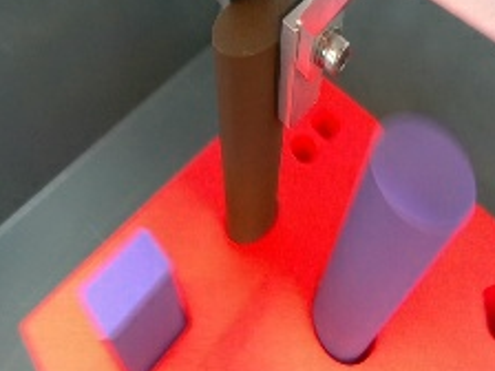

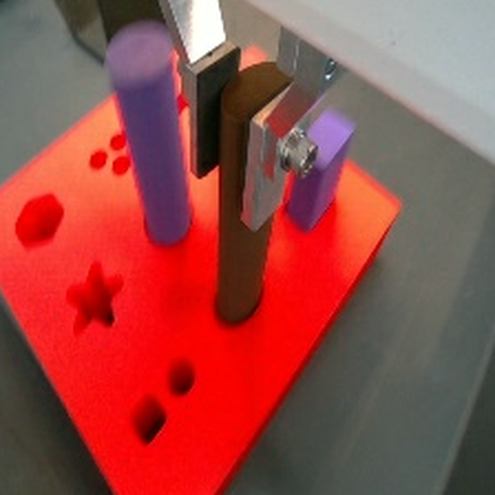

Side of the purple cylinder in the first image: right.
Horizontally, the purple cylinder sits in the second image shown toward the left.
